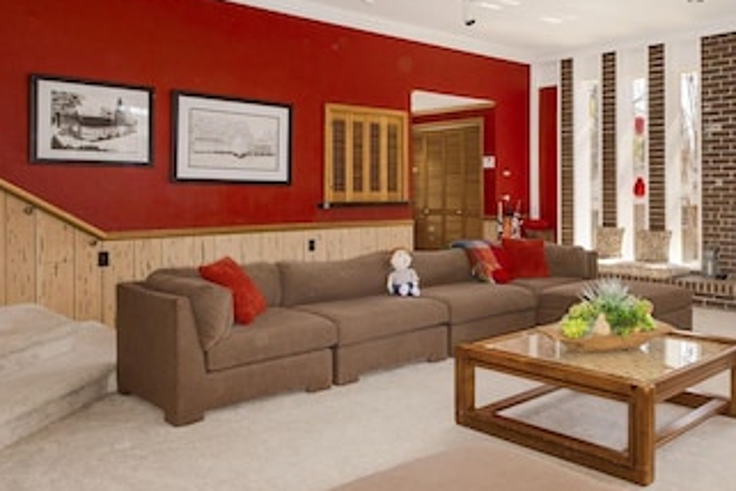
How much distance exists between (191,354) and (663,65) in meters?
5.99

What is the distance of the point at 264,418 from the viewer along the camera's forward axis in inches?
158

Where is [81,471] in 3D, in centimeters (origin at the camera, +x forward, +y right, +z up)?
(345, -119, -96)

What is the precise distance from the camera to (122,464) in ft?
11.5

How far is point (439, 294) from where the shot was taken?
205 inches

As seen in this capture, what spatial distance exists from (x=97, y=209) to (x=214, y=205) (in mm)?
911

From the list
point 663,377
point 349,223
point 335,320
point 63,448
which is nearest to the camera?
point 663,377

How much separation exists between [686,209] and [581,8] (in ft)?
8.62

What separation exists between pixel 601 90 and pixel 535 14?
5.92ft

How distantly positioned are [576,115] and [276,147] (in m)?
3.83

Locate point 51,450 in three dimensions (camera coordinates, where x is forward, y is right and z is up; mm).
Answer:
(3730, -1422, -934)

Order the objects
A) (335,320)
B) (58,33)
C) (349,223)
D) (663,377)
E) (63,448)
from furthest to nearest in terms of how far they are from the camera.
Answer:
(349,223), (58,33), (335,320), (63,448), (663,377)

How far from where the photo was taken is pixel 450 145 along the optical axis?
31.8ft

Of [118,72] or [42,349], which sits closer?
[42,349]

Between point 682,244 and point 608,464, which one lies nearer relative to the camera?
point 608,464

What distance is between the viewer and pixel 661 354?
342 centimetres

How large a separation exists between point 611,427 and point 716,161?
14.8ft

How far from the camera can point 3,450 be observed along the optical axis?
3769 millimetres

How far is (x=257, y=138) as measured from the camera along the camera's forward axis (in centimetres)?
657

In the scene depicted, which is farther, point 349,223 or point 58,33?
point 349,223

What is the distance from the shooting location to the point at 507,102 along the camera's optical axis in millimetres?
8544

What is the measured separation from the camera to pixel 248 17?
646 cm

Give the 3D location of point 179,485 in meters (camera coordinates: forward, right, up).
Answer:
(3.23, -0.74, -0.98)
